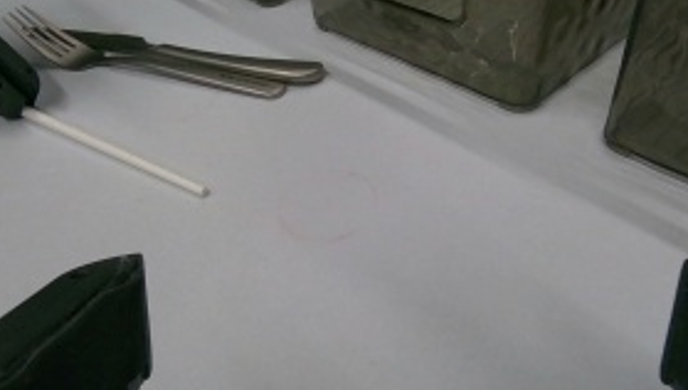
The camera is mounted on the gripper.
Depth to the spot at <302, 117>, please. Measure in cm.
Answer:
Around 25.7 cm.
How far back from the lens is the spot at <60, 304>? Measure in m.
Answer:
Around 0.067 m.
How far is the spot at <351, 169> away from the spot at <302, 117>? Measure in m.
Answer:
Around 0.047 m.
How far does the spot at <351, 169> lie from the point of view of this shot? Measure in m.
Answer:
Around 0.225 m.
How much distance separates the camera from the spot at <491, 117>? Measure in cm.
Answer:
Around 23.5 cm.
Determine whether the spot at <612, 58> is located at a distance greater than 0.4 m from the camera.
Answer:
Nope.
